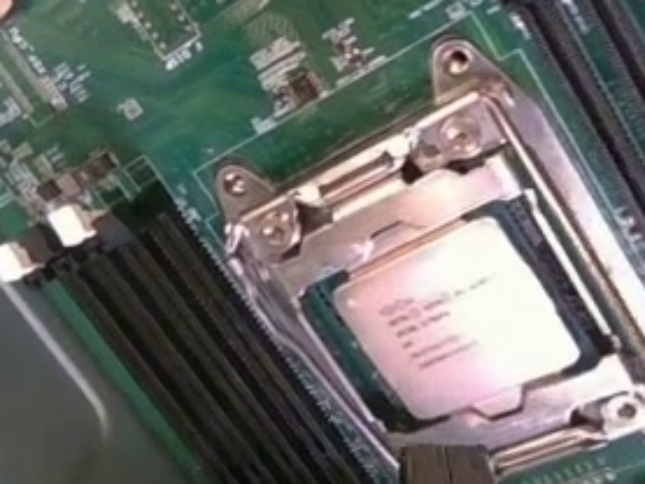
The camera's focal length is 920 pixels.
what is distance of pixel (x=247, y=350) to the camera
Round it.
About 22 cm.
Estimate the true distance between pixel (x=504, y=473) and pixel (x=511, y=129). Round it.
About 8 cm.
Depth reading at pixel (x=504, y=473)? Round it.
About 21 cm.
distance from camera to pixel (x=566, y=420)? Round it.
About 20 cm.
depth from camera for pixel (x=275, y=105)
Round it.
About 19 cm.
Depth estimate for pixel (x=385, y=50), please. Round it.
About 18 cm.
